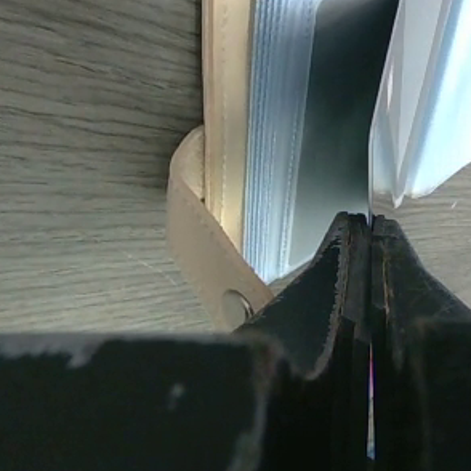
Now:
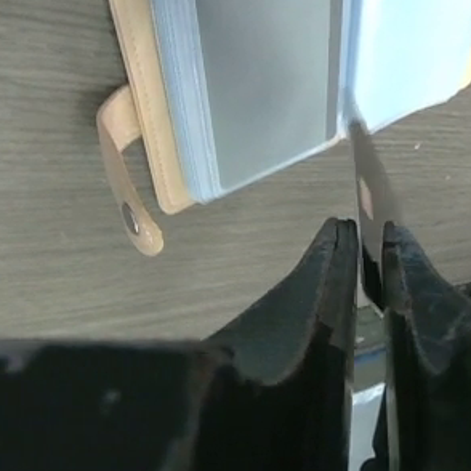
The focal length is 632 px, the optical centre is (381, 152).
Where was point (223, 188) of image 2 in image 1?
[290, 264]
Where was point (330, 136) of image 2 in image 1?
[399, 194]
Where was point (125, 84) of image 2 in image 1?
[199, 125]
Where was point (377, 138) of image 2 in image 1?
[426, 198]
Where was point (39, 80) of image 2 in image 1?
[93, 121]
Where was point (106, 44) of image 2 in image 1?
[183, 69]
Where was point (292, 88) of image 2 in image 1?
[376, 134]
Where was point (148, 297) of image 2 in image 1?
hidden
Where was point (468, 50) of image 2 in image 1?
out of view
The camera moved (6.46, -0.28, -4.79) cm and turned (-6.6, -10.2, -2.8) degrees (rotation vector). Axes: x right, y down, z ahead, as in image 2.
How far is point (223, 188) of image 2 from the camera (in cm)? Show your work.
In image 1: (290, 264)
Lens distortion: small
Without the rotation = (290, 264) rotated by (6.6, 10.2, 2.8) degrees = (400, 187)
Shift in x = 400 - 223 = 177 px
Pixels from centre = 400 - 381 = 19 px
Depth = (focal length * move right - pixels from centre * move ahead) / shift = (632 * 6.46 - 19 * (-4.79)) / 177 = (4082.72 - (-91.01)) / 177 = 4173.73 / 177 = 23.6 cm
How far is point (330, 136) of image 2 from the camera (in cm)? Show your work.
In image 1: (399, 194)
Lens distortion: small
Without the rotation = (399, 194) rotated by (6.6, 10.2, 2.8) degrees = (513, 125)
Shift in x = 513 - 330 = 183 px
Pixels from centre = 513 - 381 = 132 px
Depth = (focal length * move right - pixels from centre * move ahead) / shift = (632 * 6.46 - 132 * (-4.79)) / 183 = (4082.72 - (-632.28)) / 183 = 4715 / 183 = 25.8 cm
